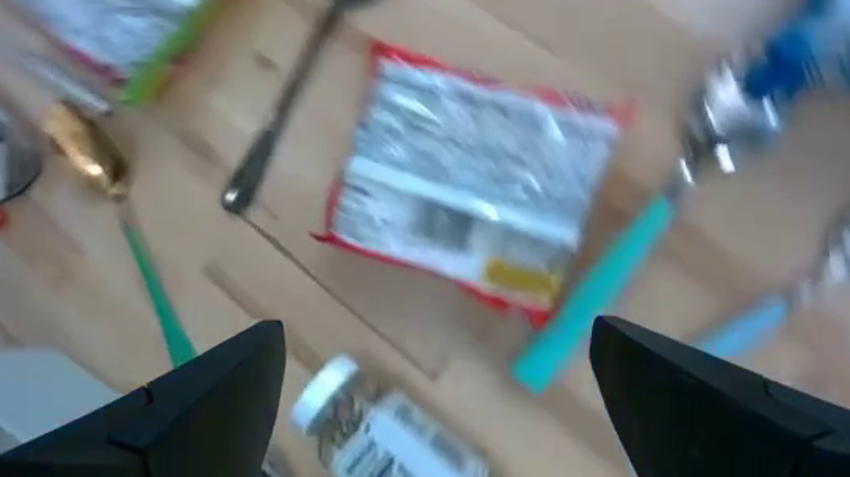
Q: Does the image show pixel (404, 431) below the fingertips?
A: yes
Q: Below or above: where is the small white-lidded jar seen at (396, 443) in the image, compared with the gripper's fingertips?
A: below
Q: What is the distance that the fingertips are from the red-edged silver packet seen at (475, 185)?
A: 14.5 cm
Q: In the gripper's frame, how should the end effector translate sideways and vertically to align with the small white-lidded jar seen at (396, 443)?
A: left 1.2 cm, down 10.8 cm
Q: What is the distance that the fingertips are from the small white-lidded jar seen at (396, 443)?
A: 14.6 cm
